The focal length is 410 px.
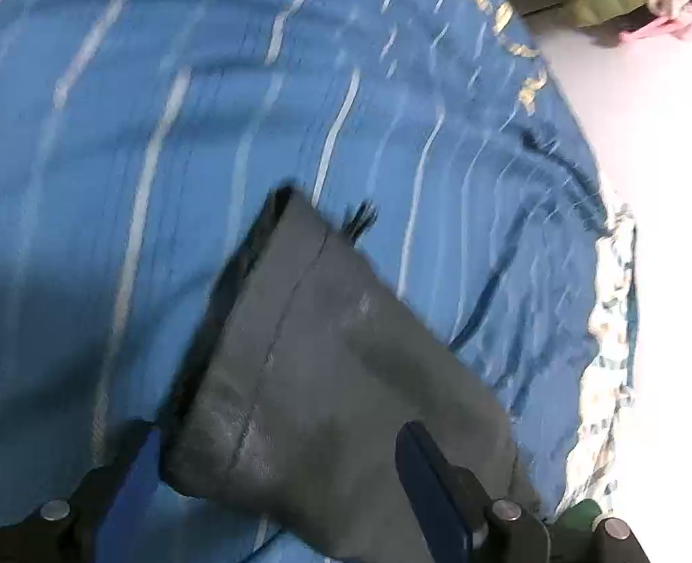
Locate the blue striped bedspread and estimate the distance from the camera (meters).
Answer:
(113,209), 0.105 meters

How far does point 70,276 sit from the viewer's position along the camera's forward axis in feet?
0.32

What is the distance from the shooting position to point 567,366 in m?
0.40

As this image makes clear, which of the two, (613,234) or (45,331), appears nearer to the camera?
(45,331)

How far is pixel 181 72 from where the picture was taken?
0.379 feet

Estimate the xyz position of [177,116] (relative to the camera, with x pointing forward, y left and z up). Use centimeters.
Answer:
(11.7, 5.2, 5.4)

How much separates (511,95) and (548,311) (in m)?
0.19

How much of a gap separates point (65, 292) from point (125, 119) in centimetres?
5.5

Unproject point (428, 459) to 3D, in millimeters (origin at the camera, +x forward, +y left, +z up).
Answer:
(93, -21, -43)

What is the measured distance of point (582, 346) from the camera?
45.9cm

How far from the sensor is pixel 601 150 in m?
1.21

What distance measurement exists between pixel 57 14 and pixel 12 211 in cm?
6.6

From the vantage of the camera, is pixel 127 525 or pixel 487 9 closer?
pixel 127 525

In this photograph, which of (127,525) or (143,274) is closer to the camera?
(127,525)

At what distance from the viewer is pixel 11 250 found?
83 mm

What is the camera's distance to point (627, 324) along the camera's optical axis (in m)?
0.91

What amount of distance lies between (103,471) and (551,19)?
199.3cm

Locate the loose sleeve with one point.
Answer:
[328, 392]

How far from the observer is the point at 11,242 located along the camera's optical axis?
83 millimetres
